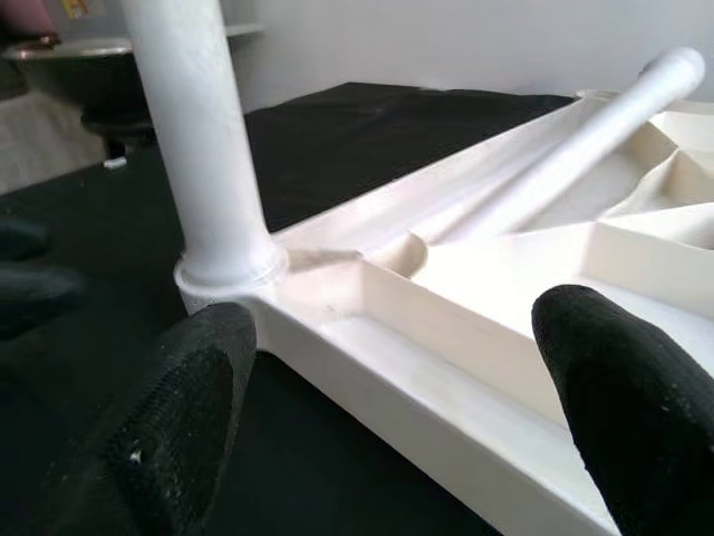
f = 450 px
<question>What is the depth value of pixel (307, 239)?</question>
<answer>24cm</answer>
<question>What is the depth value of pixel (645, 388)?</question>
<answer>6cm</answer>
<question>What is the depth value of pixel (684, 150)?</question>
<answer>34cm</answer>
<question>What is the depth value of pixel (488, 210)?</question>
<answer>29cm</answer>
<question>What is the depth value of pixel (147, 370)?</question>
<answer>7cm</answer>
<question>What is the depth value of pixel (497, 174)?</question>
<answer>35cm</answer>
